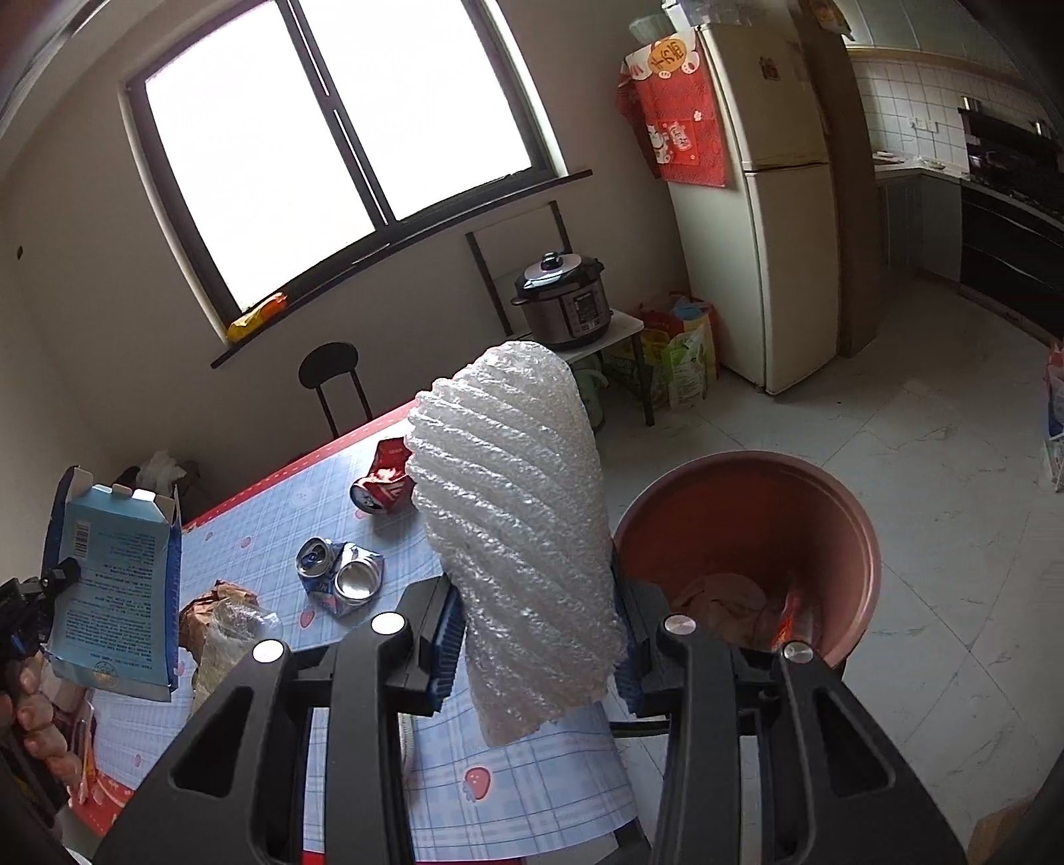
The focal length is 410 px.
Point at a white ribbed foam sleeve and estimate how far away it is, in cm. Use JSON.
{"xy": [504, 466], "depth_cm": 10.0}
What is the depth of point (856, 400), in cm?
121.0
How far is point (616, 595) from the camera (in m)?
0.09
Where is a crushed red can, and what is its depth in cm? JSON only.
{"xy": [386, 488], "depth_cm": 44.5}
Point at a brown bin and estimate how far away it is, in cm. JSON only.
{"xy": [759, 515], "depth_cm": 41.0}
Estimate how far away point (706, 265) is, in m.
1.36
